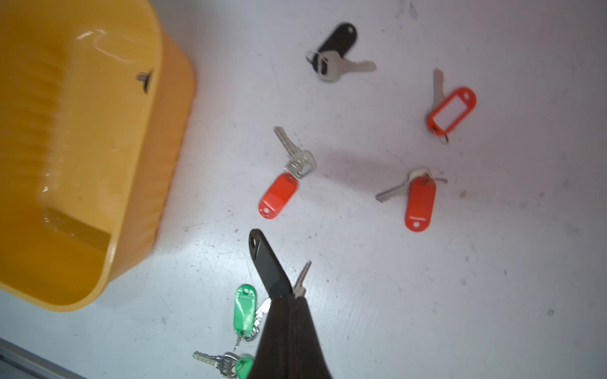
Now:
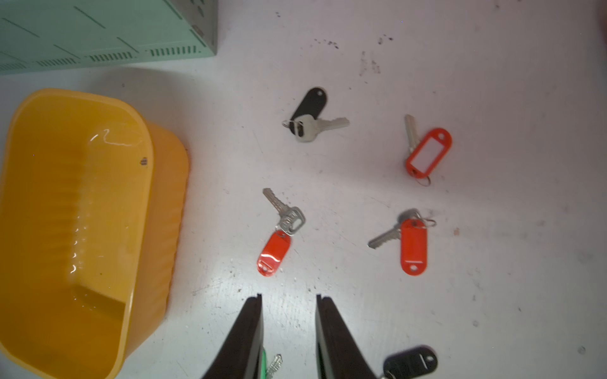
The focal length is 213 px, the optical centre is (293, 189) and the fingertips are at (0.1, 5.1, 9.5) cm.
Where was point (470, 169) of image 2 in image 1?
[487, 134]
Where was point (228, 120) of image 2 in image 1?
[244, 45]
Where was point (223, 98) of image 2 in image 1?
[242, 18]
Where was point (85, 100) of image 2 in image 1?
out of view
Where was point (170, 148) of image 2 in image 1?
[177, 66]
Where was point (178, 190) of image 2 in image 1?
[181, 114]
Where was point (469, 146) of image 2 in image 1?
[491, 111]
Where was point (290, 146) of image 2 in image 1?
[310, 83]
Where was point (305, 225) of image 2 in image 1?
[315, 170]
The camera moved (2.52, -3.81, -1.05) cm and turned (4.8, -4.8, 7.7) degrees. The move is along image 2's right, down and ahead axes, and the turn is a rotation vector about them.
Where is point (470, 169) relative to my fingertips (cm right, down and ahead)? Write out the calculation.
Match in image 1: (487, 134)
Lens distortion: small
Without the rotation = (487, 134) rotated by (-4.8, 4.8, -7.7) degrees = (508, 121)
Disparity in y = 121 − 169 = -48 px
Pixels from centre = 121 − 189 = -68 px
Depth = (focal length × move down − pixels from centre × move ahead) ÷ disparity = (213 × (-3.81) − (-68) × (-1.05)) ÷ (-48) = (-811.53 − 71.4) ÷ (-48) = -882.93 ÷ (-48) = 18.4 cm
Right of the camera ≈ 15.4 cm
Down from the camera ≈ -1.6 cm
Offset = (right, down, depth) − fingertips = (15.4, -1.6, 18.4) − (0.1, 5.1, 9.5) = (15.3, -6.7, 8.9) cm
Between the fingers? no
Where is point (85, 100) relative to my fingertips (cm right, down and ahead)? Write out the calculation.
Match in image 1: out of view, so can't triangulate
Depth by eye ≈ 19.4 cm
Right of the camera ≈ -19.0 cm
Down from the camera ≈ -7.6 cm
Offset = (right, down, depth) − fingertips = (-19.0, -7.6, 19.4) − (0.1, 5.1, 9.5) = (-19.1, -12.7, 9.9) cm
Between the fingers? no
